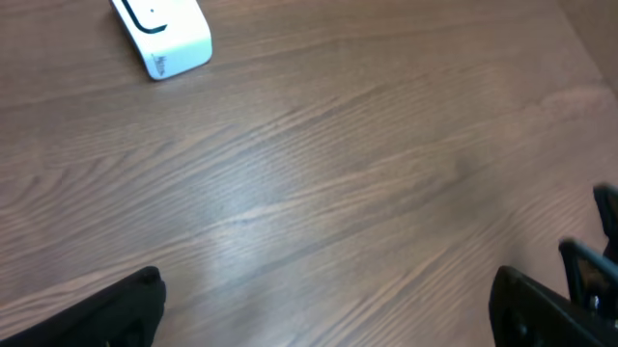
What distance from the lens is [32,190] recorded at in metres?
0.342

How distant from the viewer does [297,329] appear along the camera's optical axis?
0.386 m

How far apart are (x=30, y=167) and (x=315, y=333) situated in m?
0.383

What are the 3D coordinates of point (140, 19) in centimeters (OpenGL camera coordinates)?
(-19.6, 17.9, -35.9)

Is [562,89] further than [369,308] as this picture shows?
Yes

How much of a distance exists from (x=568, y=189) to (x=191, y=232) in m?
0.682

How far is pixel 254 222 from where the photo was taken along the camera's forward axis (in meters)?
0.405

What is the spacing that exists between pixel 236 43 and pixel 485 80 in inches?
18.83

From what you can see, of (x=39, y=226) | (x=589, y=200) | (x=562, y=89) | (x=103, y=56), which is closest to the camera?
(x=39, y=226)

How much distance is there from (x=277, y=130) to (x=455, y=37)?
0.433 metres

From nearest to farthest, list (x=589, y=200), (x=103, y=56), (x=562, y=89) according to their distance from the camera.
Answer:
(x=103, y=56), (x=589, y=200), (x=562, y=89)

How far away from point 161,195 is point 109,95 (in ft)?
0.477

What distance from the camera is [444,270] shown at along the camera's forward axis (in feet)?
1.545

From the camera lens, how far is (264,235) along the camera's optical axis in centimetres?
40.4

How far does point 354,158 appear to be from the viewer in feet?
1.561

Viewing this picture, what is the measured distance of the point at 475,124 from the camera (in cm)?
57.2

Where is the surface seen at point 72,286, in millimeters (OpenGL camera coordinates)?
(-252, -119, -329)

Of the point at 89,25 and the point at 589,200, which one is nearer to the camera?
the point at 89,25

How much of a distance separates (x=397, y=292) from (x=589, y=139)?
0.577 metres

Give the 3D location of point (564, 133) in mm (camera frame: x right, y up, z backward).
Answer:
(526, 85, -642)

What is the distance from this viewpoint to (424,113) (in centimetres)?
54.2

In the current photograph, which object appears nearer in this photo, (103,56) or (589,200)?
(103,56)

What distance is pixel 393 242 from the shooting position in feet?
1.502
